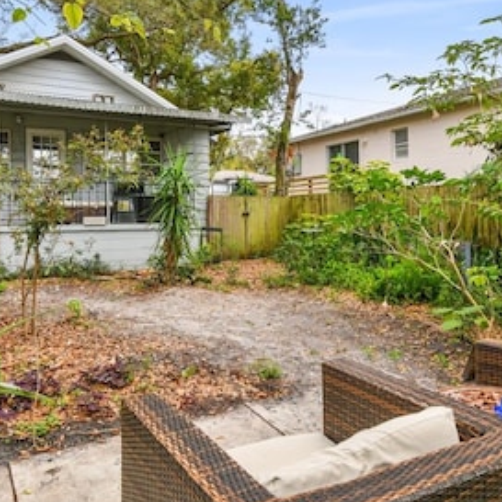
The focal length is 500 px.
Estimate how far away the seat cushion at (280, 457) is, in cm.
177.9
